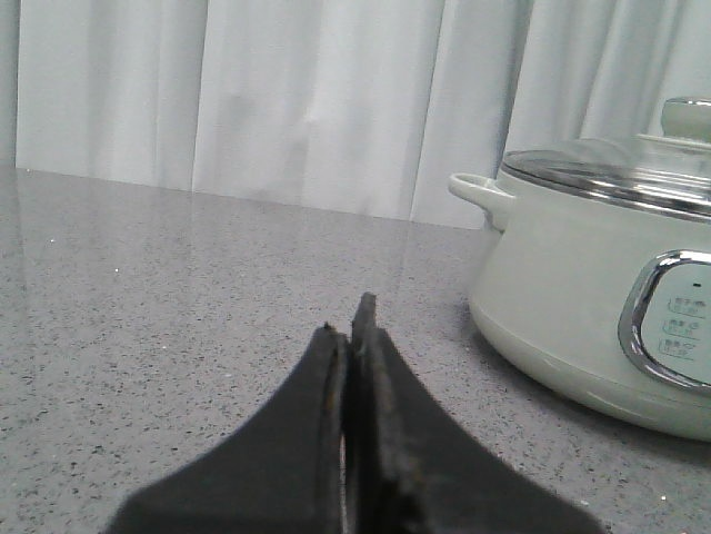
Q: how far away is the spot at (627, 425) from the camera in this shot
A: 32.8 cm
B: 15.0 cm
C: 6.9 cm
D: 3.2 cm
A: A
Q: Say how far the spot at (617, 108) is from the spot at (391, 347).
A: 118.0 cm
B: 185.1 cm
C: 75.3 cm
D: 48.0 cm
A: C
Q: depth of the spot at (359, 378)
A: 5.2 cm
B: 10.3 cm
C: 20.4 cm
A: B
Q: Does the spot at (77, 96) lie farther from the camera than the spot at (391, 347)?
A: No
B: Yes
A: B
